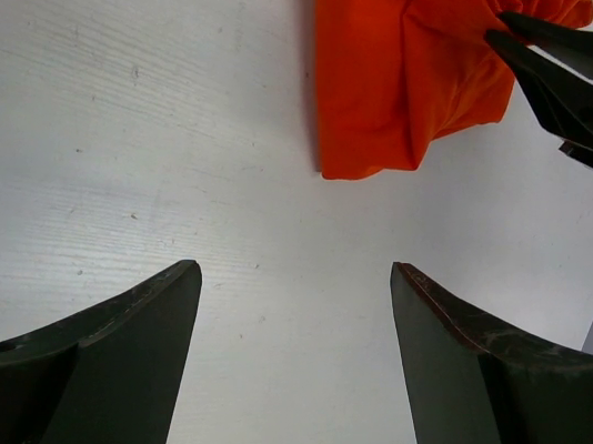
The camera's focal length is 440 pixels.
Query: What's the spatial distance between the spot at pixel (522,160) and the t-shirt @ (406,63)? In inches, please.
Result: Straight line: 10.1 in.
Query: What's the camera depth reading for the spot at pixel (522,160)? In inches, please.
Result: About 18.3 in.
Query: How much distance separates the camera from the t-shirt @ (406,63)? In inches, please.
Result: Looks like 11.1 in.
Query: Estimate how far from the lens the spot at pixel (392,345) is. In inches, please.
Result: The depth is 16.8 in.
